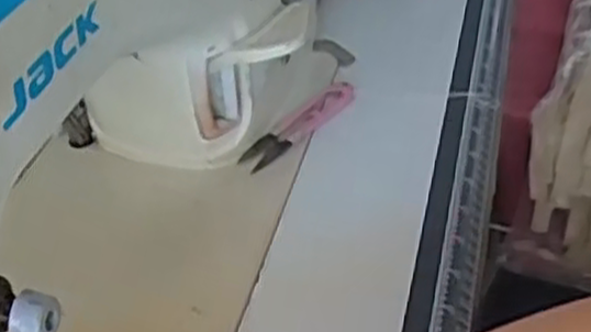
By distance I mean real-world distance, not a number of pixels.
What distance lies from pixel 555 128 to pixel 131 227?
1.537ft

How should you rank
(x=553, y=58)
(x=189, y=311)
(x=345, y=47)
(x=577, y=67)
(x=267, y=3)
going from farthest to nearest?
(x=553, y=58) > (x=577, y=67) > (x=345, y=47) > (x=267, y=3) > (x=189, y=311)

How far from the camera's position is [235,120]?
53.8cm

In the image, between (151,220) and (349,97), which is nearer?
(151,220)

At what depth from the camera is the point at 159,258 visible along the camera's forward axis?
0.484m

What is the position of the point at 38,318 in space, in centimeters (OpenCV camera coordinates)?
(-8.8, 5.2, 29.8)

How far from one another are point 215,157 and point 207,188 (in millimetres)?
24

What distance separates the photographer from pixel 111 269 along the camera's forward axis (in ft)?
1.566

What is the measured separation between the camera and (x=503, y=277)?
33.58 inches

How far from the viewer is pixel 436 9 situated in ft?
2.257

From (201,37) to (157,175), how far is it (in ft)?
0.375

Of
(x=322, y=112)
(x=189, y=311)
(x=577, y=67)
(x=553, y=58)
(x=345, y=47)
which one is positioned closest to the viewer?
(x=189, y=311)

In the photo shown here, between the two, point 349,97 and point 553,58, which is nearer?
point 349,97

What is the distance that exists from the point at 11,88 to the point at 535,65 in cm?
74.7

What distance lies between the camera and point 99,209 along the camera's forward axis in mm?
513

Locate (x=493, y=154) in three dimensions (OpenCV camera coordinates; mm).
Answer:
(127, -8, 561)

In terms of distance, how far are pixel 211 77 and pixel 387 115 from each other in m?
0.144

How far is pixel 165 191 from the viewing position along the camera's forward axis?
541 millimetres

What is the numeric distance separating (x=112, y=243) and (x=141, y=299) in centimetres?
3.9

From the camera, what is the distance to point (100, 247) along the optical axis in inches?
19.09

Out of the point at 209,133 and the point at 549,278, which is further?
the point at 549,278

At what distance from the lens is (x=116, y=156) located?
1.876ft

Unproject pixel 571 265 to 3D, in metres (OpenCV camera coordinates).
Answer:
(0.270, 0.097, 0.863)
